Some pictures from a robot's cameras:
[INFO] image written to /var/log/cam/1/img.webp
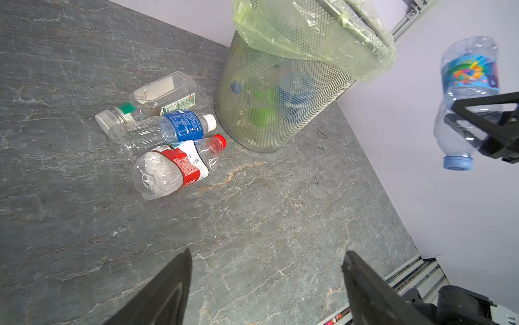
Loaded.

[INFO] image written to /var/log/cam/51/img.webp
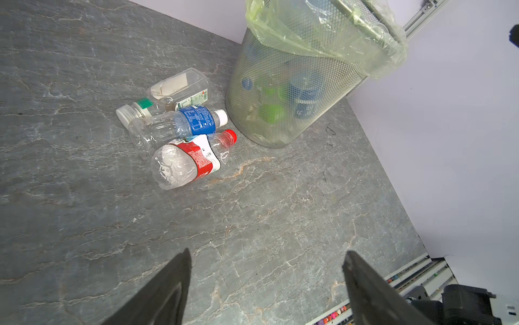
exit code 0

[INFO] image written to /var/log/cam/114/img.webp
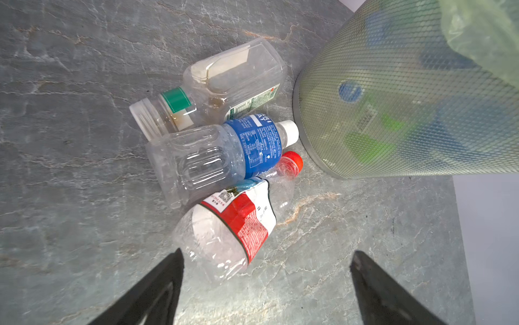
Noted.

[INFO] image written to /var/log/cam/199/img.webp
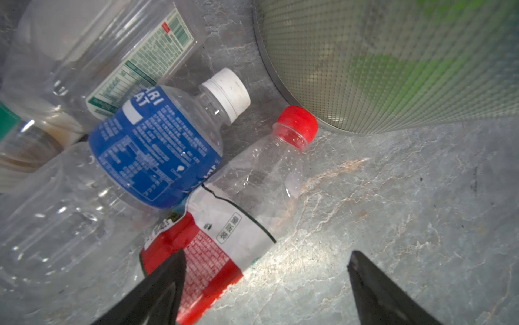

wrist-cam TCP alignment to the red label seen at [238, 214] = 13 millimetres to the left, 11 millimetres up
